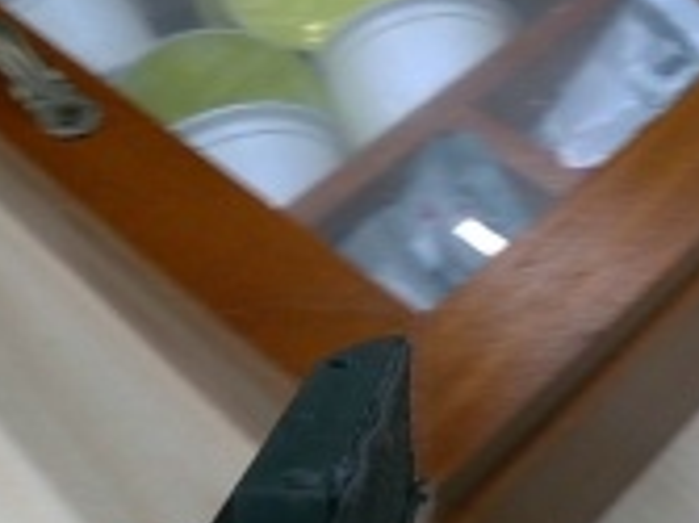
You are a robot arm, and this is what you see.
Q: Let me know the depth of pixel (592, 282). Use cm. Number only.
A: 13.6
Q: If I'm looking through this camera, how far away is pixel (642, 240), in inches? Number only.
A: 5.5
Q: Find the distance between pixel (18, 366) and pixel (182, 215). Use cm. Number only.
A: 9.2
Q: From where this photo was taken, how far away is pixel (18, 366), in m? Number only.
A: 0.233
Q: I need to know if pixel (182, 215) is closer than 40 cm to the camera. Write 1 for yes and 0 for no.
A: 1
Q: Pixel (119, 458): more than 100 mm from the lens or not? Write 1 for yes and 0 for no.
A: 1
